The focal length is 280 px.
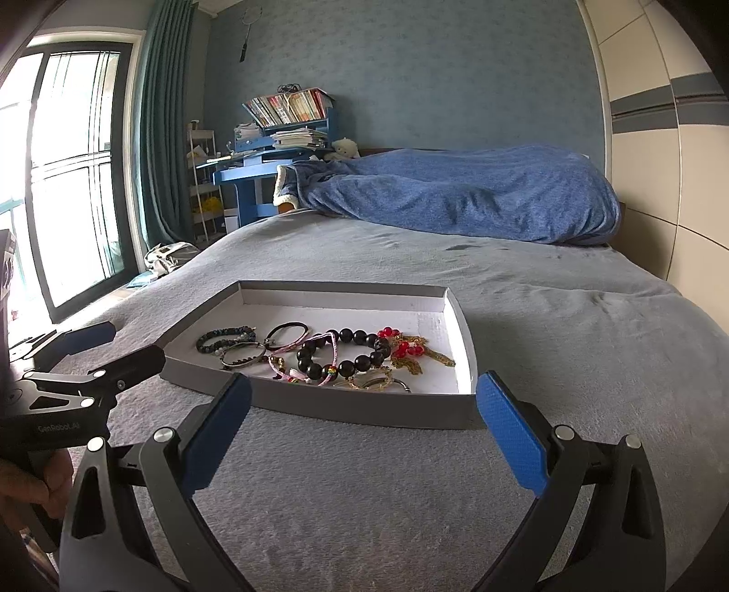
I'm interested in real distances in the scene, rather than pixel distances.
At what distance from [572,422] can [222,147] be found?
2.565 m

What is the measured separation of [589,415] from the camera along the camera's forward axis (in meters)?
0.164

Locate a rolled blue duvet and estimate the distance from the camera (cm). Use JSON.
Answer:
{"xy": [456, 196], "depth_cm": 92.2}

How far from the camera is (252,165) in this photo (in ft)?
4.810

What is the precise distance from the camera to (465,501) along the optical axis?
12.7 centimetres

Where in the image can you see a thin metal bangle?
(244, 354)

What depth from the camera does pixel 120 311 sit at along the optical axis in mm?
337

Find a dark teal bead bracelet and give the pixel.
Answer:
(223, 339)

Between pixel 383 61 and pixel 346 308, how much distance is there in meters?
1.876

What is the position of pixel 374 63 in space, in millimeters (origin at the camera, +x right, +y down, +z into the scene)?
(88, -1570, 1377)

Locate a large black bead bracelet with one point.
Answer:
(346,358)

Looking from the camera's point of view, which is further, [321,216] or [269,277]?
[321,216]

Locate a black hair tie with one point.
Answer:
(287, 333)

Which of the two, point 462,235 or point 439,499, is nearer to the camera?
point 439,499

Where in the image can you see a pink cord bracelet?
(315,349)

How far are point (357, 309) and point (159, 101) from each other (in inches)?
85.77

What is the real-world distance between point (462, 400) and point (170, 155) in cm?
229.4

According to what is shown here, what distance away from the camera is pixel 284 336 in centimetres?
30.8

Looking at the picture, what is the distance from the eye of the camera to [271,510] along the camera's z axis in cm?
12.5

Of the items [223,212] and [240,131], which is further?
[223,212]

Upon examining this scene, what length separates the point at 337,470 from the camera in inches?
6.15

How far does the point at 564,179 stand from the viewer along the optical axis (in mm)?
743

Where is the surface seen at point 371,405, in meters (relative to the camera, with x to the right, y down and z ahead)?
(0.007, 0.072, 0.180)
